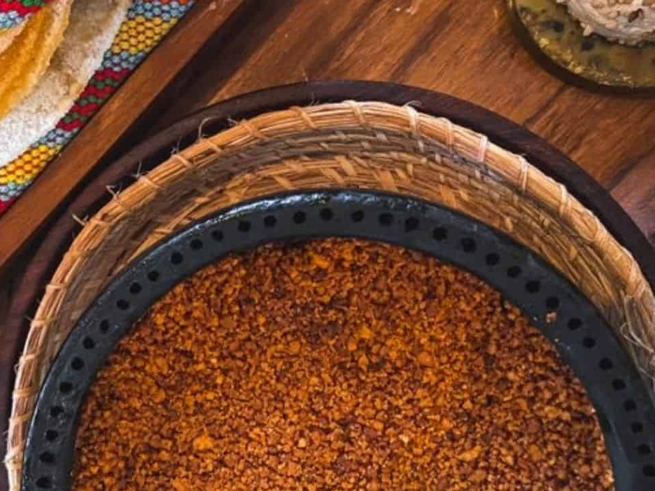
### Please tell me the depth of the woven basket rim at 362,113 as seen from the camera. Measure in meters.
It's roughly 0.540m from the lens.

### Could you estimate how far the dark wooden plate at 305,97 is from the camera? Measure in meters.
The dark wooden plate at 305,97 sits about 0.558m away.

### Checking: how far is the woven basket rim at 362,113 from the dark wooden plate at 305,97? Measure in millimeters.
My estimate is 26mm.

